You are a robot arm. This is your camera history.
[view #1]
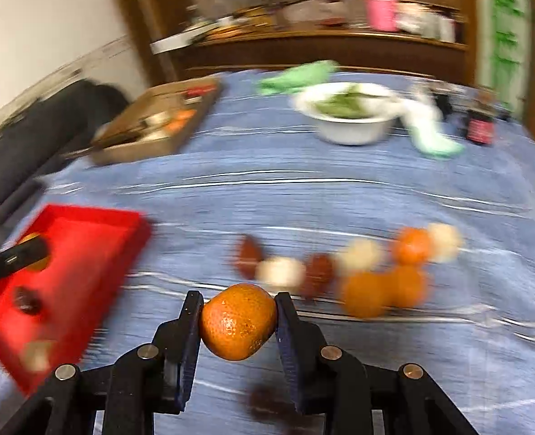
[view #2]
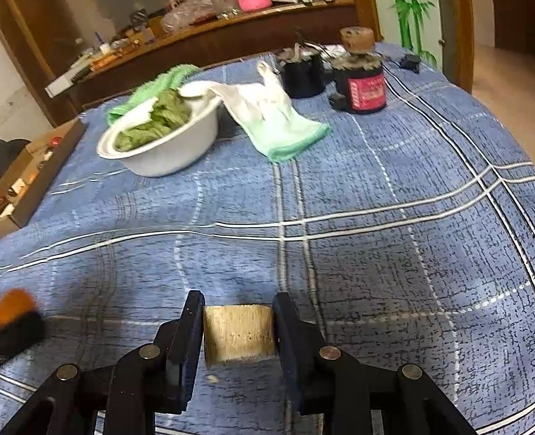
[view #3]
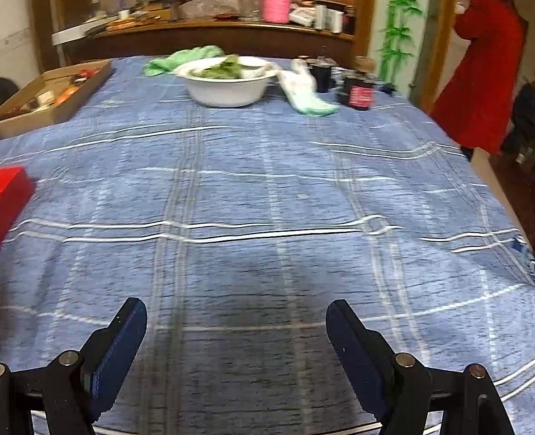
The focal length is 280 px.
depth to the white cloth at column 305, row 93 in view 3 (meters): 0.393
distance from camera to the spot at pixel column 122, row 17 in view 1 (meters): 1.016
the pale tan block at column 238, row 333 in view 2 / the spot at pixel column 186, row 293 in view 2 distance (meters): 0.081
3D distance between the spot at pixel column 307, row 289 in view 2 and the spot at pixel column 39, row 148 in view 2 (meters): 0.703
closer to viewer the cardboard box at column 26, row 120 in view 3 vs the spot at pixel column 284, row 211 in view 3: spot at pixel column 284, row 211 in view 3
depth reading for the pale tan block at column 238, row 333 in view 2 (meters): 0.101
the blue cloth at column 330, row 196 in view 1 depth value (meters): 0.294
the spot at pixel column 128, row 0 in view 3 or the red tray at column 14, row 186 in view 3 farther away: spot at pixel column 128, row 0 in view 3
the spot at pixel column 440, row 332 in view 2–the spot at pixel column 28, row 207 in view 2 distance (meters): 0.504
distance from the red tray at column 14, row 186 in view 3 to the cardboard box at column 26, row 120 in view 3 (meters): 0.207
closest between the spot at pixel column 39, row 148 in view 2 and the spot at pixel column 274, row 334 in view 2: spot at pixel column 274, row 334 in view 2
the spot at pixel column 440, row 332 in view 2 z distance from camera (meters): 0.112
